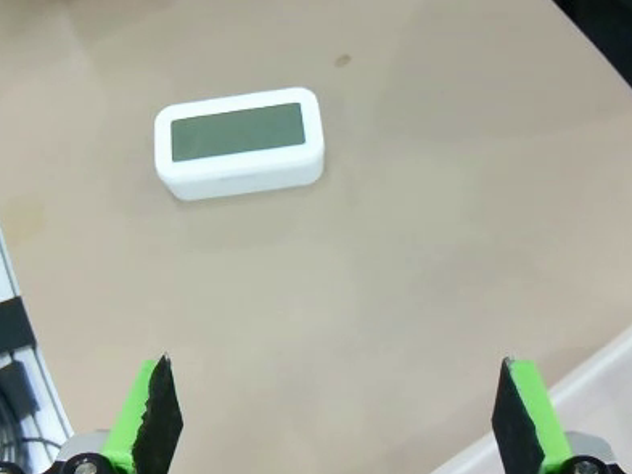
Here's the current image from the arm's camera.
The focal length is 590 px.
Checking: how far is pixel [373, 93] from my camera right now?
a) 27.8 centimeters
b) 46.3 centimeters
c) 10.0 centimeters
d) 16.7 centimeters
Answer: b) 46.3 centimeters
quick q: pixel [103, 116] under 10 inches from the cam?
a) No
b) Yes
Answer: a) No
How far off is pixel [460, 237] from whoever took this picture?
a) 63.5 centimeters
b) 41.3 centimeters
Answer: b) 41.3 centimeters
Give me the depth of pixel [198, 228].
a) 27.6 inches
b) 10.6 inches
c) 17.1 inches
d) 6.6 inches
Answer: c) 17.1 inches
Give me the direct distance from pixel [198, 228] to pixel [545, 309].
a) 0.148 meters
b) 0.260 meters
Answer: b) 0.260 meters
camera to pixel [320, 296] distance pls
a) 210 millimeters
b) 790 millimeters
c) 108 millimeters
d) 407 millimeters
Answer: d) 407 millimeters
